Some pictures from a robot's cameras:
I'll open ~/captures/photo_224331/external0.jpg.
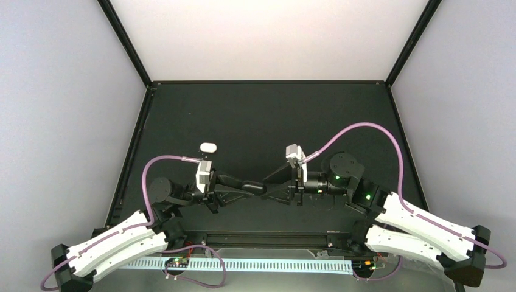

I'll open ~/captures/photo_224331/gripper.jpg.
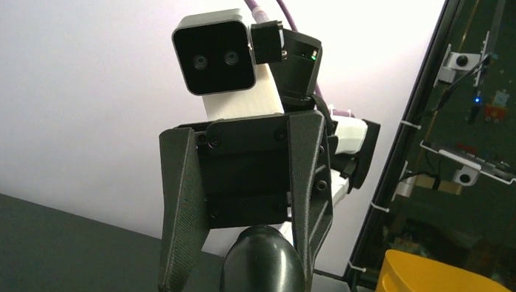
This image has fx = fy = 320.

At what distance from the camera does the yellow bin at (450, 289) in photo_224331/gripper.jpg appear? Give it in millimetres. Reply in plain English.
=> 751 millimeters or so.
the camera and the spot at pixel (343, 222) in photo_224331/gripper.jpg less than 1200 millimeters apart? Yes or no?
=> yes
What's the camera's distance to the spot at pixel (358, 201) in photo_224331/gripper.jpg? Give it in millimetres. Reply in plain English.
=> About 772 millimeters from the camera.
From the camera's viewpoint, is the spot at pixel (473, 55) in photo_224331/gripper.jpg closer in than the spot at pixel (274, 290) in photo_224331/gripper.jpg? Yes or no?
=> no
